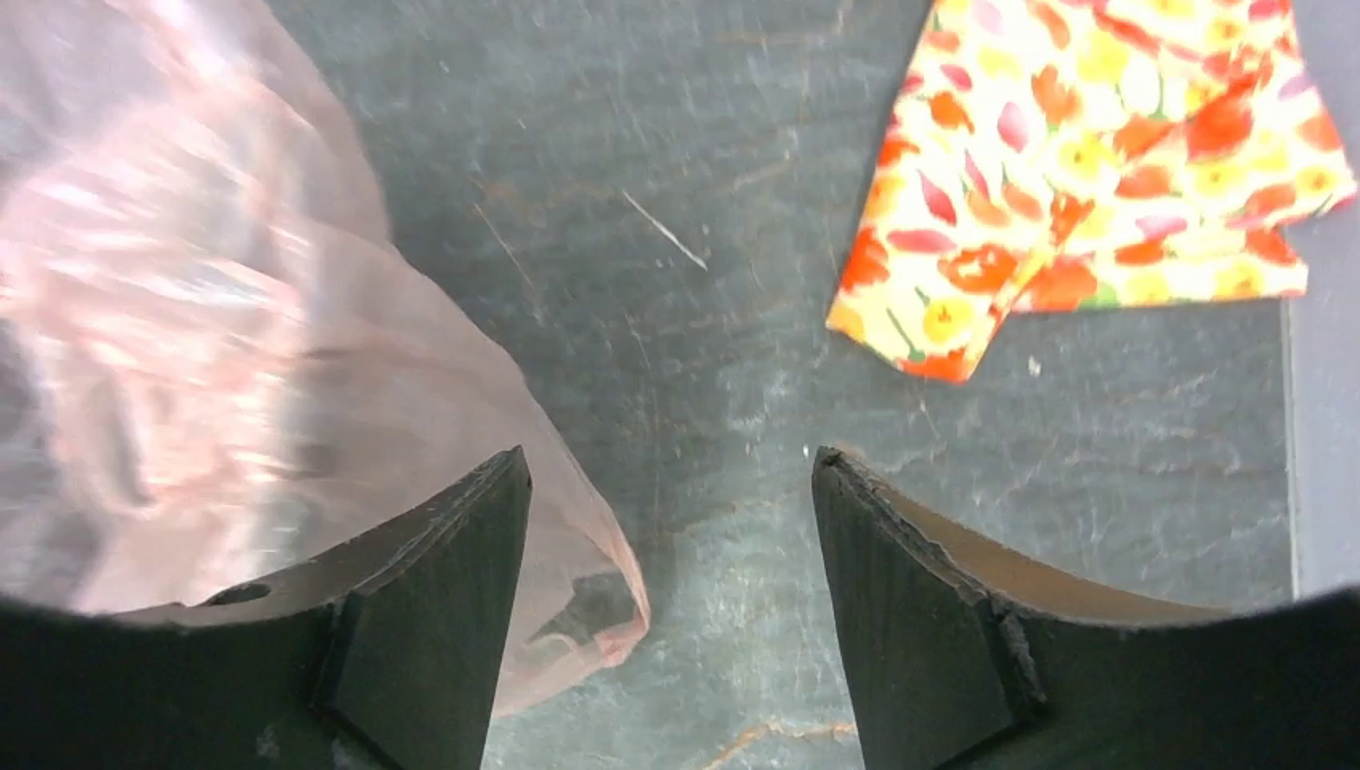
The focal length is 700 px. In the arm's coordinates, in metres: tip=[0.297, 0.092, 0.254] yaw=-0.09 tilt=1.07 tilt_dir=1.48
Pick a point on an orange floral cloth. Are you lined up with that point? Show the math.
Orange floral cloth: pixel (1112, 145)
Where the gripper would land if lowered straight down: (672, 494)
Error right in the picture ≈ 0.247 m
Error up in the picture ≈ 0.193 m
Picture right, in the arm's axes = (cos(yaw), sin(yaw)) = (cos(-0.09), sin(-0.09)) = (0.996, -0.090)
Picture up, in the arm's axes = (-sin(yaw), cos(yaw)) = (0.090, 0.996)
Move = error right * picture right + error up * picture up = 0.247 * (0.996, -0.090) + 0.193 * (0.090, 0.996) = (0.263, 0.170) m
Goal = tip + move = (0.297, 0.092) + (0.263, 0.170) = (0.560, 0.262) m
Length of the move = sqrt(0.263^2 + 0.170^2) = 0.313 m
Lined up (within 0.02 m)? 0.313 >= 0.02, so no
